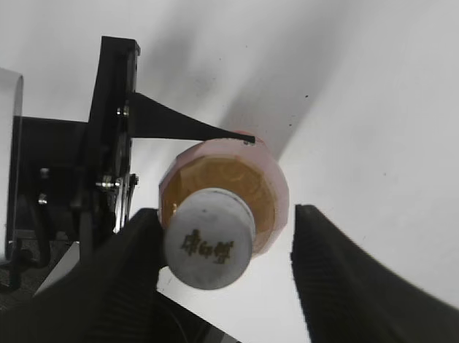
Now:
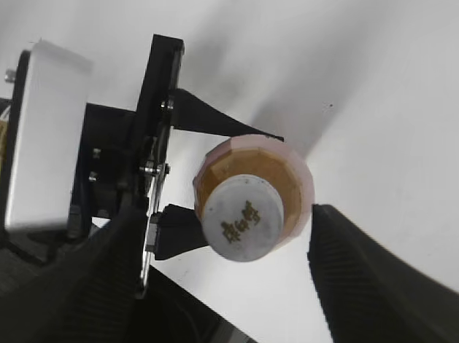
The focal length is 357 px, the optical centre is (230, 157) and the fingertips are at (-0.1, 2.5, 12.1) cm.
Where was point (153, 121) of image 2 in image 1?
[109, 130]
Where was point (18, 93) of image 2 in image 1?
out of view
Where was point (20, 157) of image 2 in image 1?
out of view
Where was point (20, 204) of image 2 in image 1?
out of view
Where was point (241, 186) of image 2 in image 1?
[206, 206]
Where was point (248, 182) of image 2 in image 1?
[215, 200]
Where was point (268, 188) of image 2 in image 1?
[236, 206]
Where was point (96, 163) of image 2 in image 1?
[46, 184]
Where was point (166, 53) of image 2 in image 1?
[117, 55]
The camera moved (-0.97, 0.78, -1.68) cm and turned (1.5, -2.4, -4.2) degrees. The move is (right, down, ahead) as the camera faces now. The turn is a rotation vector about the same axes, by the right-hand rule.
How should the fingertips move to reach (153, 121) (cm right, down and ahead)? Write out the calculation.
In image 1: (109, 130)
Lens distortion: small
Without the rotation = (109, 130) rotated by (-1.5, 2.4, 4.2) degrees = (128, 132)
Disparity in x = 128 - 153 = -25 px
Pixels from centre = 128 - 230 = -102 px
Depth = (focal length * move right - pixels from centre * move ahead) / disparity = (357 * (-0.97) - (-102) * (-1.68)) / (-25) = (-346.29 - 171.36) / (-25) = -517.65 / (-25) = 20.7 cm
Right of the camera = (x - centre x) * depth / focal length = (153 - 230) * 20.7 / 357 = -4.5 cm
Down from the camera = (y - centre y) * depth / focal length = (121 - 157) * 20.7 / 357 = -2.1 cm
Offset = (right, down, depth) - fingertips = (-4.5, -2.1, 20.7) - (-0.1, 2.5, 12.1) = (-4.4, -4.6, 8.6) cm
Between the fingers? no
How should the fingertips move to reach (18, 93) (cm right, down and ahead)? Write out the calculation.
In image 1: out of view, so can't triangulate
Depth: about 13.7 cm
Right of the camera = (x - centre x) * depth / focal length = (18 - 230) * 13.7 / 357 = -8.1 cm
Down from the camera = (y - centre y) * depth / focal length = (93 - 157) * 13.7 / 357 = -2.5 cm
Offset = (right, down, depth) - fingertips = (-8.1, -2.5, 13.7) - (-0.1, 2.5, 12.1) = (-8.0, -5.0, 1.6) cm
Between the fingers? no
